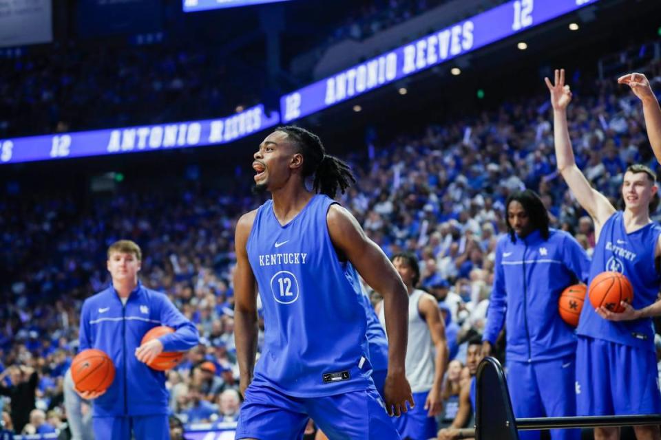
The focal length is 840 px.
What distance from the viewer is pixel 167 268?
20875mm

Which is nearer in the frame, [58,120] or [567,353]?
[567,353]

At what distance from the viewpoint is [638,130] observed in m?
12.1

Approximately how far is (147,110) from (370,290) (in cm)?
1560

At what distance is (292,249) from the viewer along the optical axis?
3658mm

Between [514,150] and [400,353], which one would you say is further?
[514,150]

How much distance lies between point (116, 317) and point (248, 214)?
2.84 metres

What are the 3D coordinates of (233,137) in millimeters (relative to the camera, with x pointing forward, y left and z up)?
(22328, 2602, 2216)

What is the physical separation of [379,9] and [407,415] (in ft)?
52.5

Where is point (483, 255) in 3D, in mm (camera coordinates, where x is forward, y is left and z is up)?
(11508, -2109, -488)

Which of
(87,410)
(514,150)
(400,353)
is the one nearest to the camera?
(400,353)

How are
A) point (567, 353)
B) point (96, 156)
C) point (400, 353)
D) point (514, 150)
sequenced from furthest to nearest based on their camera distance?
point (96, 156) > point (514, 150) > point (567, 353) > point (400, 353)

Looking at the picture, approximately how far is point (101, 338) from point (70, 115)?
2024cm

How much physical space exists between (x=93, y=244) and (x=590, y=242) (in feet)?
59.7

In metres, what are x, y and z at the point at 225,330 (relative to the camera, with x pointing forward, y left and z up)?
(14.32, 1.80, -1.89)

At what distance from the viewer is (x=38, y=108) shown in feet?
86.6

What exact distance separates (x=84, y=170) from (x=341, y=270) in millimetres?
24803

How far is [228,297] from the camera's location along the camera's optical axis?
1661 centimetres

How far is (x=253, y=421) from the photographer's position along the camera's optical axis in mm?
3486

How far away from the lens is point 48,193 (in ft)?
92.3

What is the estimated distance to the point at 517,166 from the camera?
1390cm

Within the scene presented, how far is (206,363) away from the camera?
37.5ft

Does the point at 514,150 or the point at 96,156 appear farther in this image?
the point at 96,156
